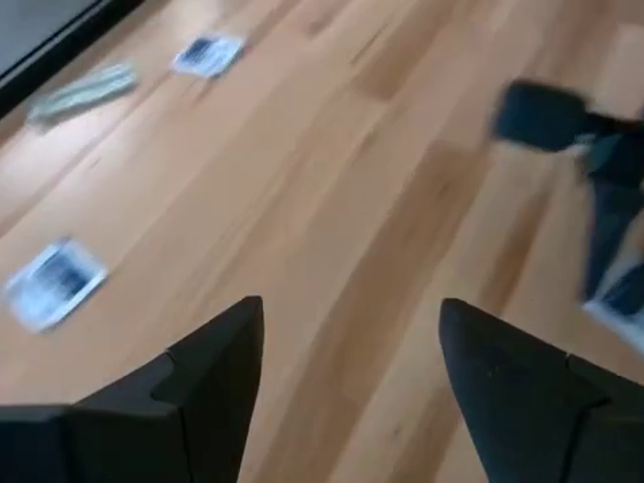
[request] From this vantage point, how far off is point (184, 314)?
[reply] Around 26.0 cm.
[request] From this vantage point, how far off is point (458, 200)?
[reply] Around 28.8 cm.
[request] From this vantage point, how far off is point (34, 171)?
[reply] Around 32.6 cm.
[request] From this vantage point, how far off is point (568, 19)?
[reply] Around 38.4 cm.
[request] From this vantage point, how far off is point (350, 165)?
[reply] Around 30.9 cm.
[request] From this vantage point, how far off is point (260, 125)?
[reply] Around 33.4 cm.
